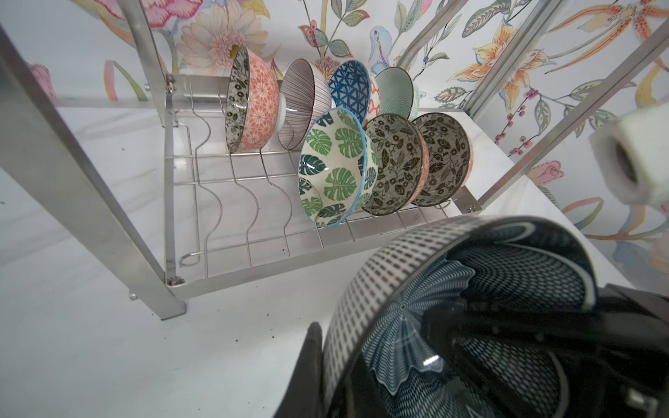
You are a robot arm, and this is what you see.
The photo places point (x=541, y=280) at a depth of 9.7 cm.
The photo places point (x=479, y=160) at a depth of 52.2 cm.
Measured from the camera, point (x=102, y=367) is 19.2 cm away.
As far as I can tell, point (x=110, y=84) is 37.1 cm from the camera.
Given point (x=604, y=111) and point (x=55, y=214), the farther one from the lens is point (x=604, y=111).
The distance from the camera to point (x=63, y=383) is 18.1 cm.
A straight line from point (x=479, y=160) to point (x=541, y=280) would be 50.4 cm long.
